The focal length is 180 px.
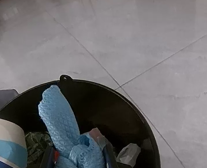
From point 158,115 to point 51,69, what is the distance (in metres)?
0.538

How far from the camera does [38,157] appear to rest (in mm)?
211

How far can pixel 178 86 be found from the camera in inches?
24.11

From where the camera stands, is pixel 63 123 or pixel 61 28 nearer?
pixel 63 123

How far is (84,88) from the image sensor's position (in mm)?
208

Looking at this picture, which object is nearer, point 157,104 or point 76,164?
point 76,164

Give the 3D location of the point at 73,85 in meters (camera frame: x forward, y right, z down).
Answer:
(0.210, -0.036, 0.001)

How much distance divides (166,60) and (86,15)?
0.661 meters

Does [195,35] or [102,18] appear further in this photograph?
[102,18]

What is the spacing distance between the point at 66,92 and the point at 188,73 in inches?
22.58

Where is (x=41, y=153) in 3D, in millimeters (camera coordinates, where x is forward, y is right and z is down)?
(211, -81, 91)

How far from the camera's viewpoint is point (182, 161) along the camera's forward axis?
0.442 m

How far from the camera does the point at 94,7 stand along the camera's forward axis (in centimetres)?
117.4

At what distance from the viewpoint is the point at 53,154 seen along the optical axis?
0.104 m

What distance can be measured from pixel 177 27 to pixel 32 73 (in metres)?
0.782

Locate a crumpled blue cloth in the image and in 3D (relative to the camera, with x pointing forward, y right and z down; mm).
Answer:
(65,143), at (108, -24, 38)

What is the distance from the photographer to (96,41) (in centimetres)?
89.4

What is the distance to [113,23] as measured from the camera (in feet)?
3.217
